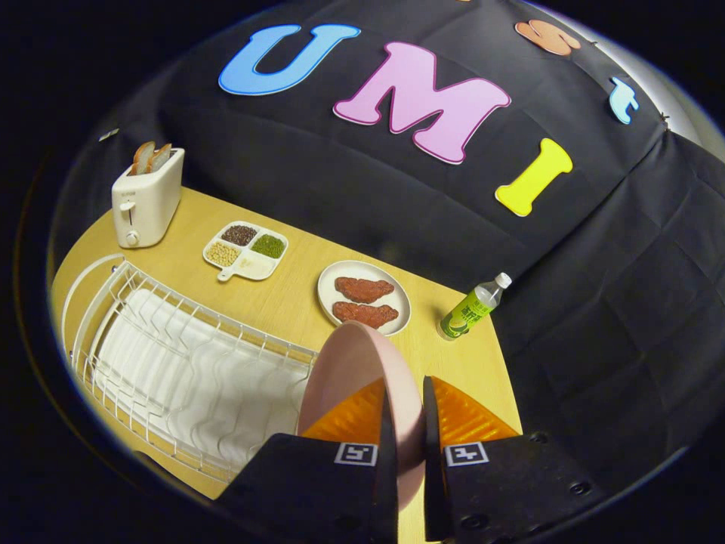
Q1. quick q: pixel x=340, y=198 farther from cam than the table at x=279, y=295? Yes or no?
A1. Yes.

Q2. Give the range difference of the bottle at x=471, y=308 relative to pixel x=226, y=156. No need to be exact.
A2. -88 millimetres.

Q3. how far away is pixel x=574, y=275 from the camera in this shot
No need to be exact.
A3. 654 millimetres.

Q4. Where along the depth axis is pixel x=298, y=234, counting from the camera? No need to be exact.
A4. 600 millimetres.

